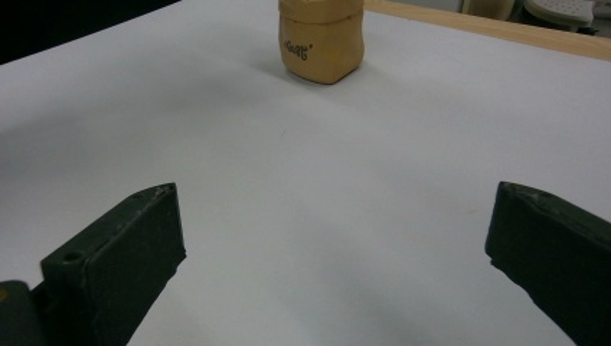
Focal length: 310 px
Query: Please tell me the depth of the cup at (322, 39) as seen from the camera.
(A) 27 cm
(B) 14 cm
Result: (A) 27 cm
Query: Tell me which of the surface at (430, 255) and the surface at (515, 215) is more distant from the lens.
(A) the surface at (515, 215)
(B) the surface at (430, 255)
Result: (B) the surface at (430, 255)
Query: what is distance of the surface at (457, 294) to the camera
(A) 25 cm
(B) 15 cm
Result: (B) 15 cm
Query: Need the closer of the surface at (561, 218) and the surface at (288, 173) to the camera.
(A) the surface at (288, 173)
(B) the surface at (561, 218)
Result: (B) the surface at (561, 218)
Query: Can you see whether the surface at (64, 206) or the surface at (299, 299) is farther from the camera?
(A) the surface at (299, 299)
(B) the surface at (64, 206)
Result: (B) the surface at (64, 206)
